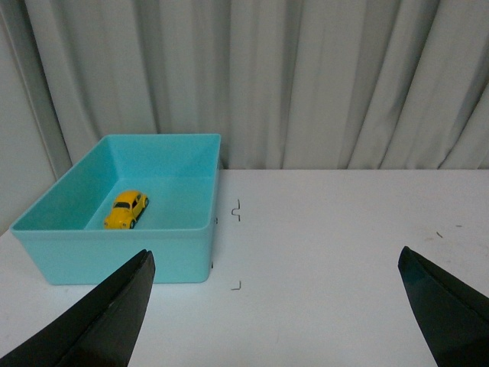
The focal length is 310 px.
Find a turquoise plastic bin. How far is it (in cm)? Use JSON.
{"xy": [179, 176], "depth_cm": 63.8}
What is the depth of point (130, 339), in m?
0.09
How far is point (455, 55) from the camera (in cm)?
54.0
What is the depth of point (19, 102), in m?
0.52
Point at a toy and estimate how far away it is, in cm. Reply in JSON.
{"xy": [131, 202], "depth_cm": 49.7}
